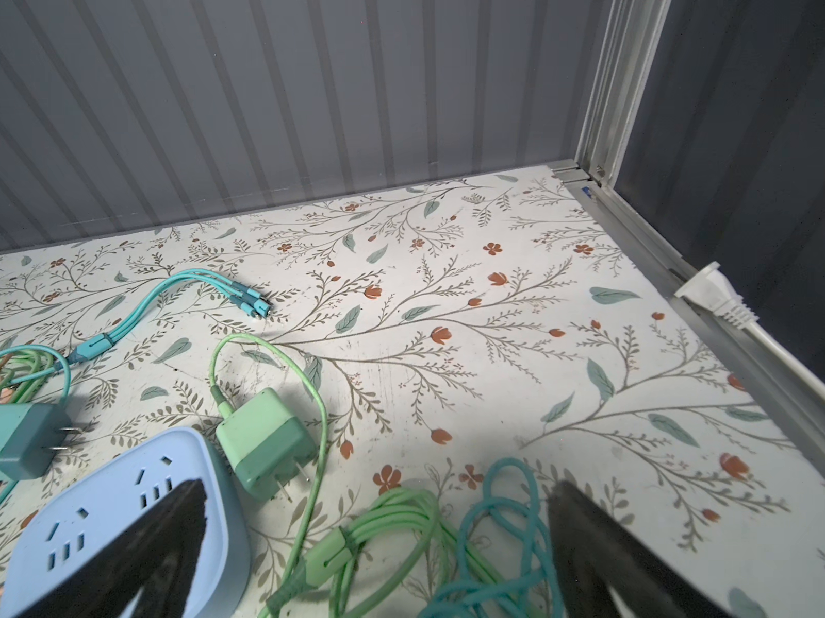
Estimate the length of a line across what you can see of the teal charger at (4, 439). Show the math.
Actual size ≈ 4.8 cm
Endpoints: (4, 404), (4, 480)
Size in pixels = 480 - 404 = 76 px
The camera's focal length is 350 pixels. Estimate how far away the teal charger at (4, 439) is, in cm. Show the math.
Depth = focal length × actual size / size in pixels = 350 × 4.8 / 76 = 22.1 cm
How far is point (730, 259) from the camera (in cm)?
28.8
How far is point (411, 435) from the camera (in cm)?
21.1
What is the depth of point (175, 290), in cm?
35.3
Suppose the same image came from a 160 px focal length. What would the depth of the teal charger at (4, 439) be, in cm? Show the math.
Depth = focal length × actual size / size in pixels = 160 × 4.8 / 76 = 10.1 cm
